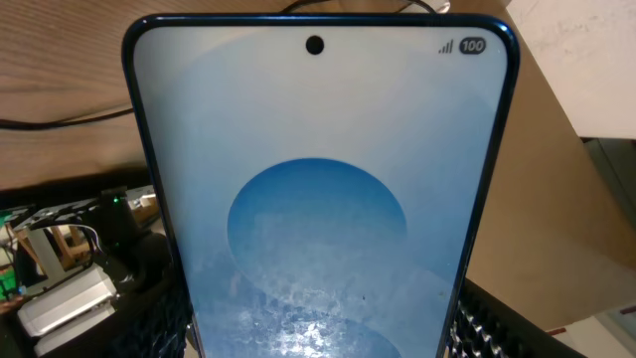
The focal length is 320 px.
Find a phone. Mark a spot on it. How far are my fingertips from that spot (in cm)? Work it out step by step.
Where the fingertips would meet: pixel (317, 293), depth ~ 9.5 cm
Phone: pixel (321, 118), depth ~ 6.4 cm
Ahead = object depth - fingertip depth = 6.4 - 9.5 = -3.1 cm
Right of the fingertips ~ 0.1 cm
Down from the fingertips ~ -4.6 cm
Total distance = sqrt(ahead**2 + right**2 + down**2) = sqrt((-3.1)**2 + 0.1**2 + (-4.6)**2) = 5.5 cm
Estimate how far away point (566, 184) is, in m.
0.781
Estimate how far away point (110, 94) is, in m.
0.274
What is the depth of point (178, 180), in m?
0.072
